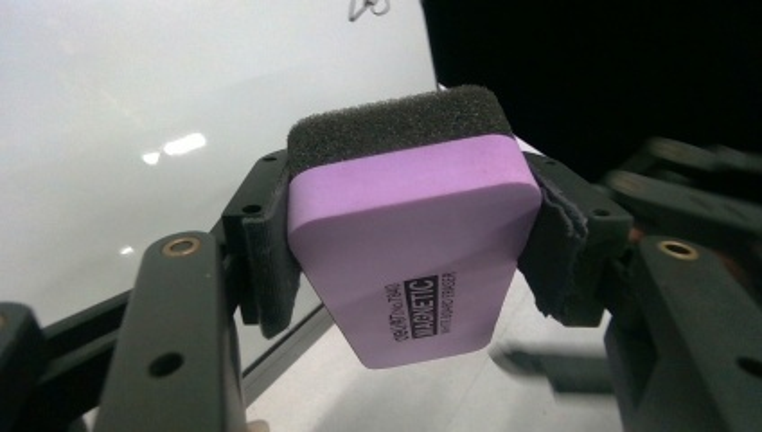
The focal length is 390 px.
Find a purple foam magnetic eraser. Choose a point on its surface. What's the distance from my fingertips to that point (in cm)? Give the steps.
Where the fingertips would meet: pixel (398, 199), depth: about 10.8 cm
Purple foam magnetic eraser: pixel (410, 218), depth: about 7.4 cm
Ahead = object depth - fingertip depth = 7.4 - 10.8 = -3.4 cm
Right of the fingertips: about 0.1 cm
Down from the fingertips: about 0.5 cm
Distance = sqrt(ahead^2 + right^2 + down^2) = sqrt((-3.4)^2 + 0.1^2 + 0.5^2) = 3.4 cm
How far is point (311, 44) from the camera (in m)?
0.20
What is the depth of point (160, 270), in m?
0.06
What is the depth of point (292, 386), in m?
0.21
